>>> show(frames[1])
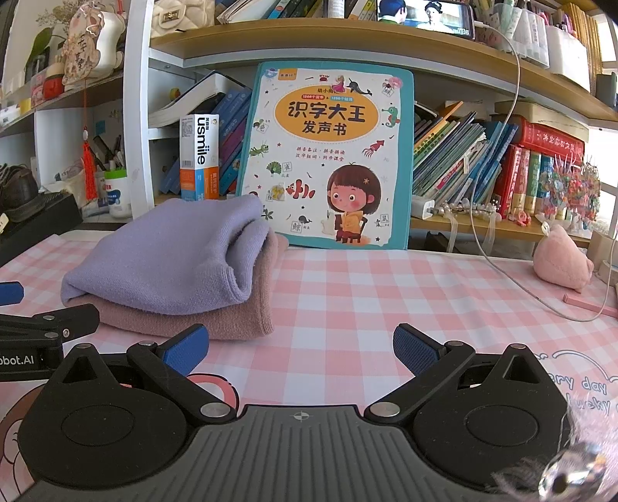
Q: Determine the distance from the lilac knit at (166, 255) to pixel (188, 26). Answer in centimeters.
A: 37.2 cm
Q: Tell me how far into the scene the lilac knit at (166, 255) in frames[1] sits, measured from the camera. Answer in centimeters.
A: 24.0 cm
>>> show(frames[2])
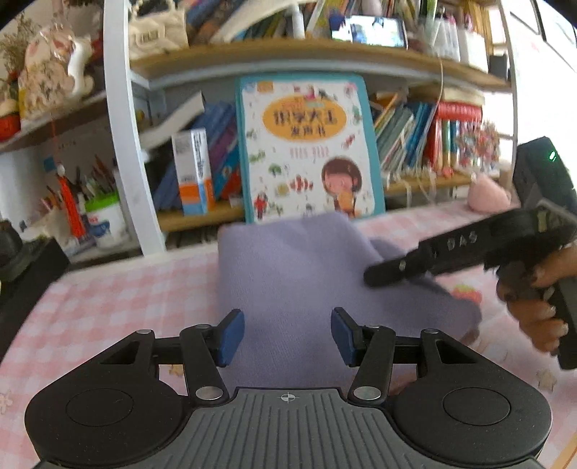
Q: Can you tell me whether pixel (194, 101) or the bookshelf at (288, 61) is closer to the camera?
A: pixel (194, 101)
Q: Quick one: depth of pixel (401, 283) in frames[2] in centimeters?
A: 20.1 cm
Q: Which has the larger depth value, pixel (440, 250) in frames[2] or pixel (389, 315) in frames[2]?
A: pixel (389, 315) in frames[2]
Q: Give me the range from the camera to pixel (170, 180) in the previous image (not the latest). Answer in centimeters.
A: 48.8 cm
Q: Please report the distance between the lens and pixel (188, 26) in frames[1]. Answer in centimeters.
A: 31.6 cm
